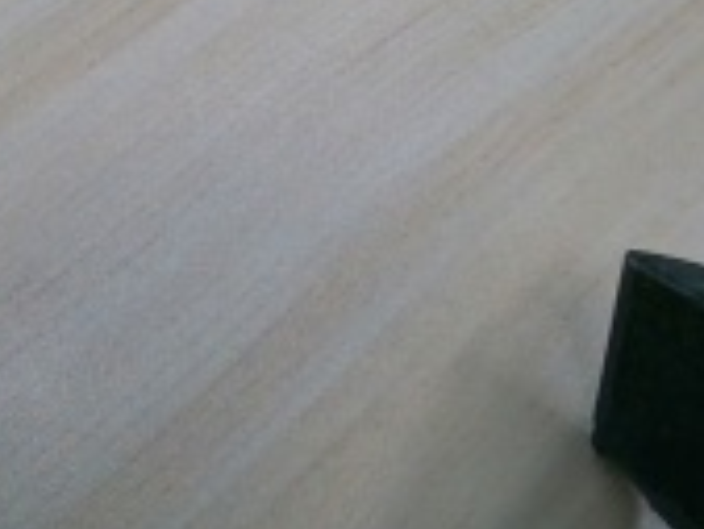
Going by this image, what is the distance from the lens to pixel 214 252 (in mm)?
145

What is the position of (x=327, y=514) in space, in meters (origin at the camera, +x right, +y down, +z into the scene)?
(-0.004, 0.036, 0.132)

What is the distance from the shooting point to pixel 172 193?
0.147 meters

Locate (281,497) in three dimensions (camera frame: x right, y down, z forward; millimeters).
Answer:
(-11, 34, 132)

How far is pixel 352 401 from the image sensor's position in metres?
0.139

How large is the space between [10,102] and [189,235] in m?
0.041

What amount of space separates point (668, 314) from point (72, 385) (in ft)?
0.265

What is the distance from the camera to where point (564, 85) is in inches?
6.63

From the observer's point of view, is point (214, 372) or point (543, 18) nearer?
point (214, 372)

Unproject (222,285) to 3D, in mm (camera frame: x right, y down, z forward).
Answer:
(-21, 3, 143)

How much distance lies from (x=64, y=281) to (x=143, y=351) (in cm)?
1.7

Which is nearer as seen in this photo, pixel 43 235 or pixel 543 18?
pixel 43 235

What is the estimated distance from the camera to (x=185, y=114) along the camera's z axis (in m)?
0.153

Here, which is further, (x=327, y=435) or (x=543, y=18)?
(x=543, y=18)

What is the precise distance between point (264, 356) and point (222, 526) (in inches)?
1.03

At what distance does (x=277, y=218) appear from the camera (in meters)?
0.149

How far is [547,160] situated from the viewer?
0.162 metres

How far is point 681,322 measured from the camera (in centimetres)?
9.9

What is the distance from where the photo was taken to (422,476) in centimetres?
13.7

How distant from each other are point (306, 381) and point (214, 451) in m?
0.018
